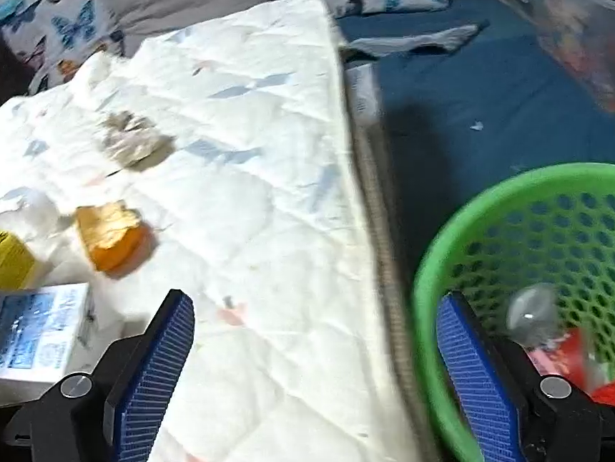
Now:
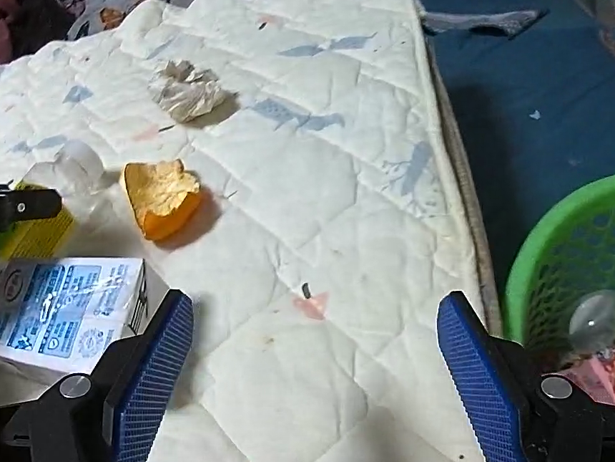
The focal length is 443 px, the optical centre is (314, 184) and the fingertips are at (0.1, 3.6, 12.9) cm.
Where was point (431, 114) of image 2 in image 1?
[342, 139]
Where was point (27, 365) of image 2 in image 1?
out of view
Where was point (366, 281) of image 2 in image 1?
[278, 290]
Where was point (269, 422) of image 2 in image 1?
[200, 414]
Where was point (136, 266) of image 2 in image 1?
[83, 289]
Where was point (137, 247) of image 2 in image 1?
[89, 277]
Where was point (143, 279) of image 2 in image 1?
[89, 300]
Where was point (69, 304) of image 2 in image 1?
[31, 326]
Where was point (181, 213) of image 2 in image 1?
[124, 246]
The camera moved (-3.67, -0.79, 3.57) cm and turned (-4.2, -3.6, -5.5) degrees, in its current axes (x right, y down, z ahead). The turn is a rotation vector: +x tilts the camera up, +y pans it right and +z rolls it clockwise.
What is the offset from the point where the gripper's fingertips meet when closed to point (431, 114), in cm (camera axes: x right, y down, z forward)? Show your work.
Match in image 1: (342, 139)
Lens distortion: too large to triangulate
Depth ≈ 31.0 cm
Right of the camera ≈ 8.5 cm
Down from the camera ≈ -5.0 cm
From the fingertips = (right, down, depth) − fingertips = (8.5, -5.0, 31.0) − (0.1, 3.6, 12.9) = (8.4, -8.6, 18.1) cm
Is that point where the fingertips would close? no
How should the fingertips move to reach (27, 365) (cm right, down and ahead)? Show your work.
Match in image 1: out of view, so can't triangulate
Depth ≈ 17.3 cm
Right of the camera ≈ -14.4 cm
Down from the camera ≈ 9.1 cm
From the fingertips = (right, down, depth) − fingertips = (-14.4, 9.1, 17.3) − (0.1, 3.6, 12.9) = (-14.5, 5.5, 4.4) cm
Is that point where the fingertips would close? no
